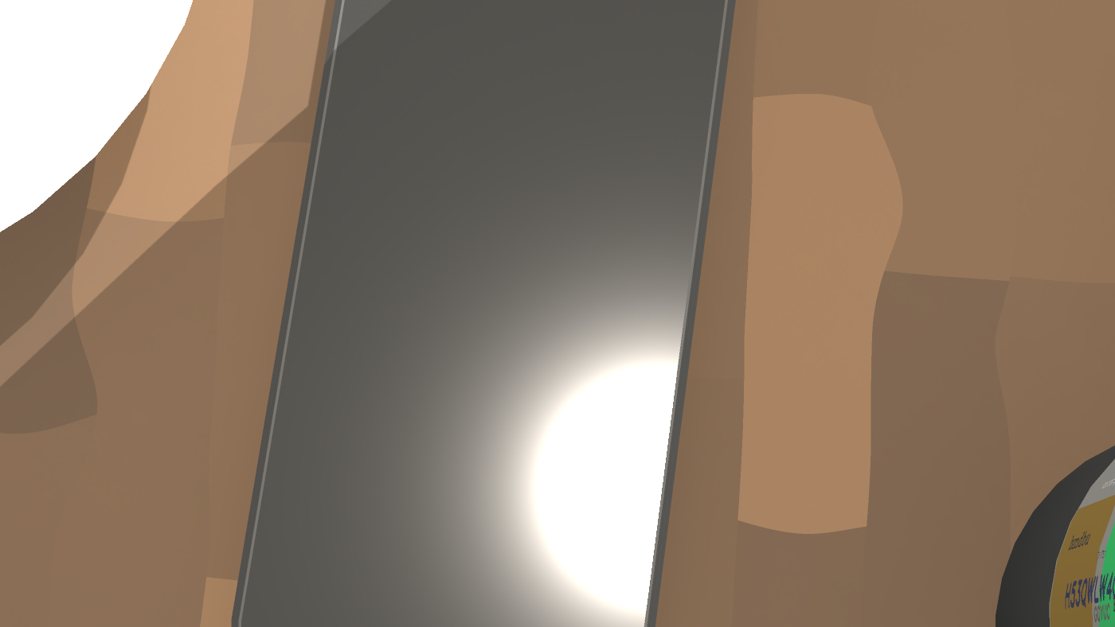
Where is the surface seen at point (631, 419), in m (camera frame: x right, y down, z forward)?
(0.013, 0.019, 0.362)

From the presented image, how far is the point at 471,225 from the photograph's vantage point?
36.9 cm

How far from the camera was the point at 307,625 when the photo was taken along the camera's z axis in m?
0.35

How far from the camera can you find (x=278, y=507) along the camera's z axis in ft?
1.18

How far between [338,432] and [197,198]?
0.05 metres

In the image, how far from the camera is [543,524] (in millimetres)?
359

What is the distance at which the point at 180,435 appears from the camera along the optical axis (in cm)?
36.9

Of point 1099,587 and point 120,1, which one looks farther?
point 120,1

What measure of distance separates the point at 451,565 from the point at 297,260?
6.1 centimetres

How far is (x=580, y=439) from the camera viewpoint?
361mm

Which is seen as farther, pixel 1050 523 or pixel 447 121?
pixel 447 121

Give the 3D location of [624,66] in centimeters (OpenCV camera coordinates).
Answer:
(1.2, -4.5, 37.4)

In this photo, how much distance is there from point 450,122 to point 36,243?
0.257 feet

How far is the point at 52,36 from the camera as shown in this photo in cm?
37.4

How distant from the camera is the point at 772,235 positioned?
0.38 m

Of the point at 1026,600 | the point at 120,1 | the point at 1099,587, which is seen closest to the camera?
the point at 1099,587

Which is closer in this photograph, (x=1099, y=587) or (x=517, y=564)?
(x=1099, y=587)

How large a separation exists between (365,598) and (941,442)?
10.6 centimetres

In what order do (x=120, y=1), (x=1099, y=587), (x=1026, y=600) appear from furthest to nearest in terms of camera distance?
(x=120, y=1)
(x=1026, y=600)
(x=1099, y=587)

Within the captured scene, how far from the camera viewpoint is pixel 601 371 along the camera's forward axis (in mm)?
364

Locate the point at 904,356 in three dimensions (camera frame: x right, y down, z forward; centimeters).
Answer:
(6.2, 0.8, 37.3)

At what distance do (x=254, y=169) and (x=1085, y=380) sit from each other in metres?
0.15

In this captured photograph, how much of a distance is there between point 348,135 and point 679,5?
2.54 inches
